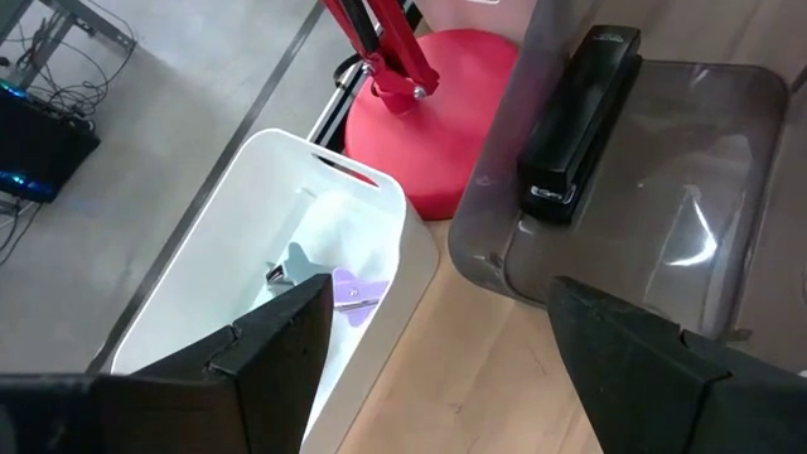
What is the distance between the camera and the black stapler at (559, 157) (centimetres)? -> 21.2 centimetres
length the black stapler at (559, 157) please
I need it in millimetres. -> 121 millimetres
